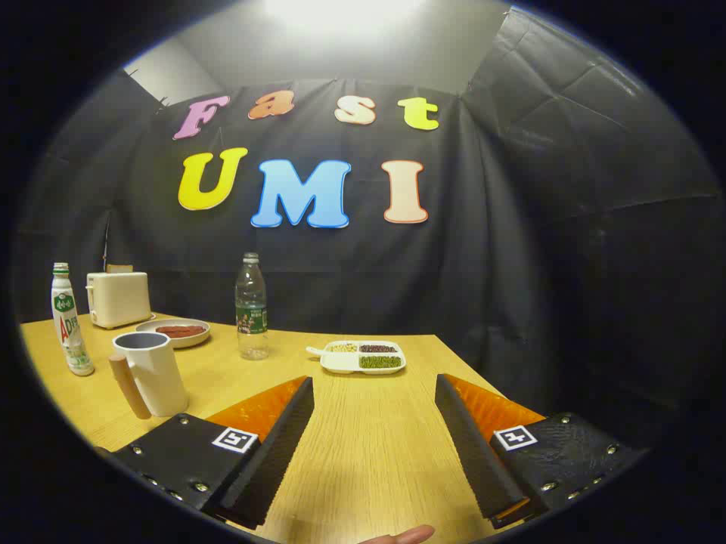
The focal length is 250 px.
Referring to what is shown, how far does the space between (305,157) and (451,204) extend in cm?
59.4

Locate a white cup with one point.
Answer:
[157, 372]

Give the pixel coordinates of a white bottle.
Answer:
(69, 327)

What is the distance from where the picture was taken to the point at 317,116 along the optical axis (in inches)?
34.18

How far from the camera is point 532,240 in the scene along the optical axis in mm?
704

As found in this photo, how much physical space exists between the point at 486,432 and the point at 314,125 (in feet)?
3.778

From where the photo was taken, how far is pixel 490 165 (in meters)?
0.811

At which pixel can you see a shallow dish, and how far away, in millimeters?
(182,332), 451 millimeters

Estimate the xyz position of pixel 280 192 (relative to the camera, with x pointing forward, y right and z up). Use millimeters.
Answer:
(837, -307, 338)

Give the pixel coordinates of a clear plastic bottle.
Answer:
[251,308]

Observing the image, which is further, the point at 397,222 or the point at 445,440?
the point at 397,222

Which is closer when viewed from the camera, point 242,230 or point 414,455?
point 414,455

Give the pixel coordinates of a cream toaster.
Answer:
(118, 298)

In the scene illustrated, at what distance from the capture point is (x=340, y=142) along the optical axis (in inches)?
34.06

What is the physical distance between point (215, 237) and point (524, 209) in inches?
44.67

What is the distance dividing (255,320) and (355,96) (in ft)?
3.819

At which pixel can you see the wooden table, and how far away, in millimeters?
[371, 461], 158 millimeters

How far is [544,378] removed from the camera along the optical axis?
581 millimetres

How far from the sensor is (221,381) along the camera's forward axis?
12.06 inches

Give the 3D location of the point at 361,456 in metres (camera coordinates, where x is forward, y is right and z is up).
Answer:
(0.166, -0.006, -0.194)

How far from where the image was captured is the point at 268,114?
85.5cm

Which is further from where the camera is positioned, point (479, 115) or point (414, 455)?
point (479, 115)

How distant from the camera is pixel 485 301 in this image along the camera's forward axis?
0.785 m
